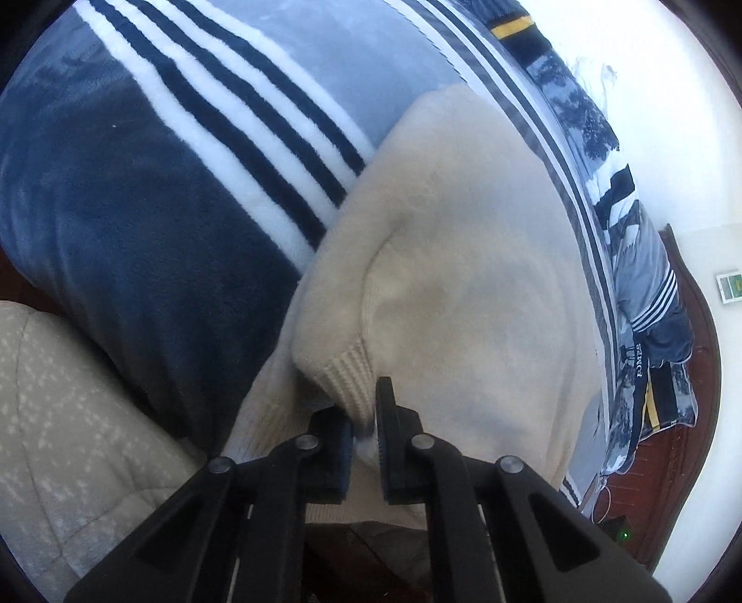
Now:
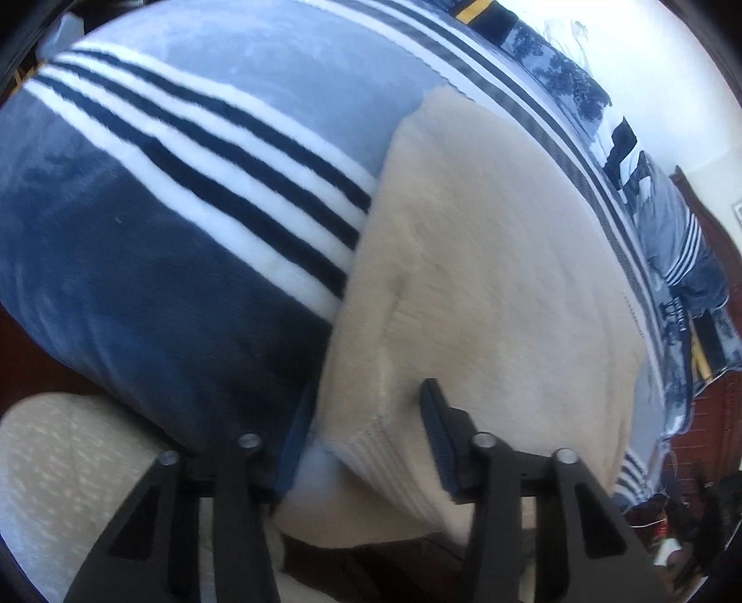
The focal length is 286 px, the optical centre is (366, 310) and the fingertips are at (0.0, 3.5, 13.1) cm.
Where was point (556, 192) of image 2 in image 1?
[546, 207]
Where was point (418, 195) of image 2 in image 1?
[411, 169]
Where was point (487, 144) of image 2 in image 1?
[486, 142]
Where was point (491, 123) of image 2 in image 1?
[499, 127]
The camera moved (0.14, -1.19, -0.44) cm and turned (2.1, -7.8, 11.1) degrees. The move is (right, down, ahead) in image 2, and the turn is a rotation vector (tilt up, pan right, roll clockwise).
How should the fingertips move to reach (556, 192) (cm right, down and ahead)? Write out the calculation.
In image 1: (546, 207)
Lens distortion: too large to triangulate
Depth ≈ 21.1 cm
Right of the camera ≈ 18.0 cm
Down from the camera ≈ -11.3 cm
Offset = (right, down, depth) − fingertips = (18.0, -11.3, 21.1) − (0.0, 3.5, 13.1) = (18.0, -14.8, 8.0) cm
If I closed now, would that point be between the fingertips? no
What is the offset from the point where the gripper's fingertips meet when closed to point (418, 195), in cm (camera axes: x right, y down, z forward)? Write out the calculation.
In image 1: (411, 169)
Lens distortion: too large to triangulate
Depth ≈ 14.2 cm
Right of the camera ≈ 2.8 cm
Down from the camera ≈ -6.2 cm
Offset = (right, down, depth) − fingertips = (2.8, -6.2, 14.2) − (0.0, 3.5, 13.1) = (2.8, -9.7, 1.1) cm
If I closed now, would that point be between the fingertips? no
